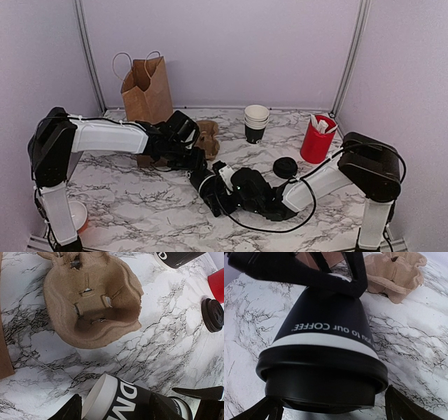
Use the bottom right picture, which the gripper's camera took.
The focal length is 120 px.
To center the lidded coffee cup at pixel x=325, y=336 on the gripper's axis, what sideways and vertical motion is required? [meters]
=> I'd say 0.005 metres to the left and 0.062 metres up.
